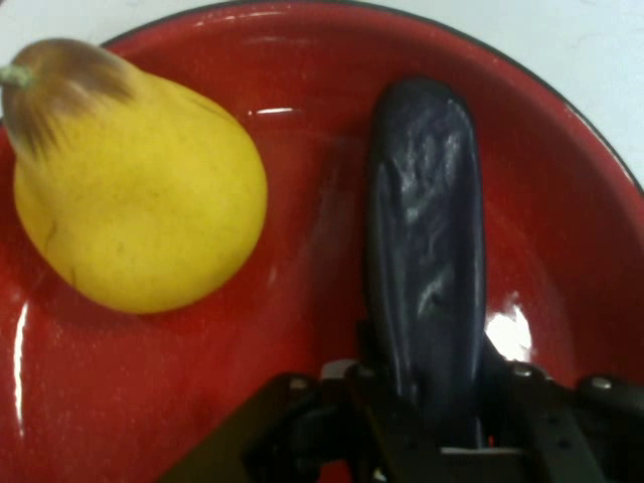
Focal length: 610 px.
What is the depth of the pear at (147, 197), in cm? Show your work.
Physical size ≈ 7.5 cm
Edge pixels: (8, 132), (254, 248)
Size in pixels = √((254 − 8)² + (248 − 132)²) = 272 px
Distance = focal length × physical size / size in pixels = 610 × 7.5 / 272 = 16.8 cm
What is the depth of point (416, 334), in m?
0.152
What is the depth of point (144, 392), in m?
0.209
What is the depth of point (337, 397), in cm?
13.6
